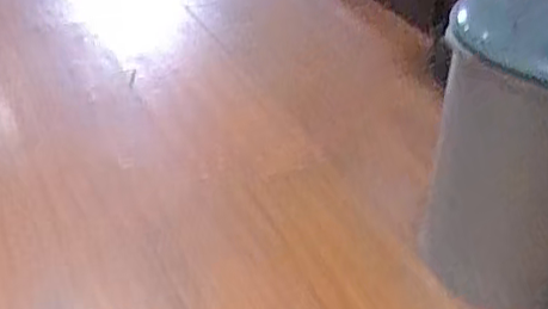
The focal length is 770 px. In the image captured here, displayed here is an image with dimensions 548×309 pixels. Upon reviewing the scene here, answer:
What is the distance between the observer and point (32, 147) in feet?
4.097

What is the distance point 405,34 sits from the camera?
137.8 cm

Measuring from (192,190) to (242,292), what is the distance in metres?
0.263

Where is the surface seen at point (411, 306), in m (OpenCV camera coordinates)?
(0.154, 0.170, 0.856)

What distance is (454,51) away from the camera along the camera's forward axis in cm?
82.7

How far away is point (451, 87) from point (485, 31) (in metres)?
0.083

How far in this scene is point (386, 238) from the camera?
94.9 centimetres

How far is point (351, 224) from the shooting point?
0.973 metres

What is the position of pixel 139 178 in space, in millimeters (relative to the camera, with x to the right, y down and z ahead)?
(-220, 39, 1269)

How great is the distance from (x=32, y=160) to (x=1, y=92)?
0.120m

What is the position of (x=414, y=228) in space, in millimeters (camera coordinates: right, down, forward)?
(176, 93, 951)

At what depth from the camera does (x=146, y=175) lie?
1289 millimetres

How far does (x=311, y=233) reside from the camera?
0.990 metres

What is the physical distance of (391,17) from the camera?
1348 millimetres

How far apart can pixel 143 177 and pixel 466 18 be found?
654mm

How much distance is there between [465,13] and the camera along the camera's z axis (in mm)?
822

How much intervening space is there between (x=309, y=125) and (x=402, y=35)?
0.996 ft

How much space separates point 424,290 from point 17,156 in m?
0.712

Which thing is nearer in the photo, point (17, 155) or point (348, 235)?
point (348, 235)
